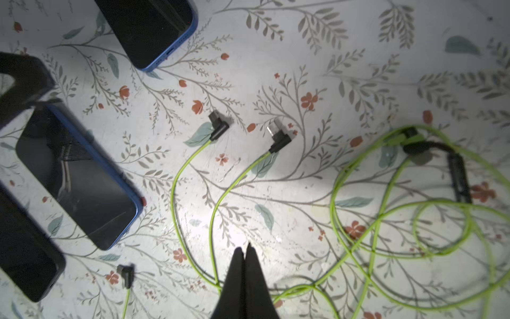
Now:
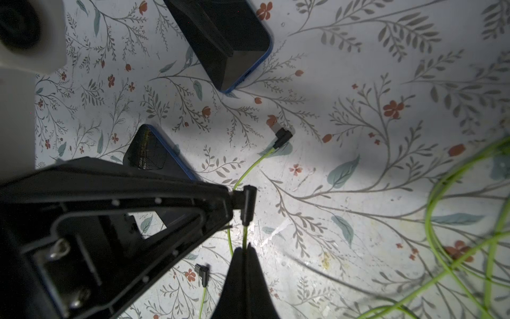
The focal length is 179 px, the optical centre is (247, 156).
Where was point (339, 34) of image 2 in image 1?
[263, 18]
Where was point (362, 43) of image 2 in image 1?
[284, 32]
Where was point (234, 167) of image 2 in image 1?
[159, 157]
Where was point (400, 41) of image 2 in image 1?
[316, 34]
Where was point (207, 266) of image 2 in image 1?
[131, 266]
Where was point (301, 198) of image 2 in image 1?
[227, 188]
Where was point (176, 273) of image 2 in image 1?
[96, 278]
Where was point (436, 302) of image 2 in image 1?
[336, 274]
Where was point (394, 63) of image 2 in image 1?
[311, 56]
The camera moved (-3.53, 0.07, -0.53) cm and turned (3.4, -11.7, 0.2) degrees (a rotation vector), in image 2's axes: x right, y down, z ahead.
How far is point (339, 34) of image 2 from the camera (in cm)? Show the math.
Match in image 1: (263, 18)
Lens distortion: small, but non-square pixels can throw off triangulation
Depth by eye: about 15.1 cm
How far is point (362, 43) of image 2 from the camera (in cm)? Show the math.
Match in image 1: (284, 32)
Lens distortion: small, but non-square pixels can throw off triangulation
Depth by eye: about 14.5 cm
